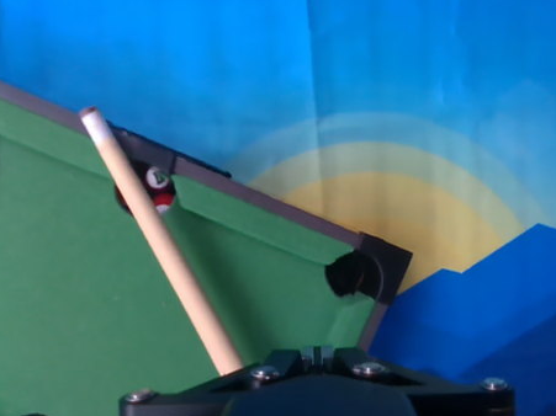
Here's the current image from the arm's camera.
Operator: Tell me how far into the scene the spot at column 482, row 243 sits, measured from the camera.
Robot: 17.4 inches
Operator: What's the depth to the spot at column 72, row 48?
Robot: 15.7 inches
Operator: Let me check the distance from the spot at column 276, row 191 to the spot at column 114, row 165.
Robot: 5.1 inches
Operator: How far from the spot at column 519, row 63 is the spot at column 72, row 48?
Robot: 13.2 inches
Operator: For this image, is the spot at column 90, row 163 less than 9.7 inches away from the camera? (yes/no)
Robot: no
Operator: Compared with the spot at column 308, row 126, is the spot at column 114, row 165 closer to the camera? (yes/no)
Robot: yes
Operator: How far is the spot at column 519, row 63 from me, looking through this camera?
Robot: 17.0 inches
